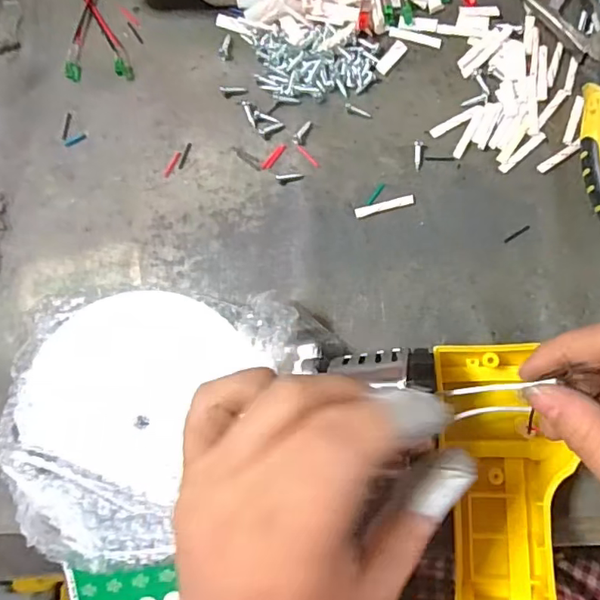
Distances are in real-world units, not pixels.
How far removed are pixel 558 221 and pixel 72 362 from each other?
245mm

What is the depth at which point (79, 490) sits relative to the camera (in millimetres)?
244

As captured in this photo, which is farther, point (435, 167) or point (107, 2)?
point (107, 2)

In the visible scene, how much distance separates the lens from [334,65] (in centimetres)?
28.1

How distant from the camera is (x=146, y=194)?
0.296 m

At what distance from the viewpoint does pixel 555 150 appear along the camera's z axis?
0.256 metres

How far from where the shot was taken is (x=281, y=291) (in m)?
0.271

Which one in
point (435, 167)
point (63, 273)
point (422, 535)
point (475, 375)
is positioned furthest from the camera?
point (63, 273)

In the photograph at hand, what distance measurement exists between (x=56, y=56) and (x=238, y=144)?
0.113 meters

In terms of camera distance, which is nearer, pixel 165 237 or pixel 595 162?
pixel 595 162

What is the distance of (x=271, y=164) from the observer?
0.935ft

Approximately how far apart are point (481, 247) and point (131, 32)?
0.734ft

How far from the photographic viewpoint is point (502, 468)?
0.772 ft

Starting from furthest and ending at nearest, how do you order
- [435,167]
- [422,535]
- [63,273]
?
[63,273] > [435,167] > [422,535]

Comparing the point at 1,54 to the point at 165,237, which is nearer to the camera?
the point at 165,237

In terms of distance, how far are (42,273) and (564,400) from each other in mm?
259

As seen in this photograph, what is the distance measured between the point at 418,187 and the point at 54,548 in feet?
0.774

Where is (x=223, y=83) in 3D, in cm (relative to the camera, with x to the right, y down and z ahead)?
(-3.8, -11.6, 29.4)

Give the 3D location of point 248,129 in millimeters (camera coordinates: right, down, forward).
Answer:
(-24, -90, 288)

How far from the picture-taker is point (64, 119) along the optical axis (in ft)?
1.017

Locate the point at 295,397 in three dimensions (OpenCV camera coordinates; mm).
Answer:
(0, 29, 165)

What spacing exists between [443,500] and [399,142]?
0.594 feet

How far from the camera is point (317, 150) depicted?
280mm
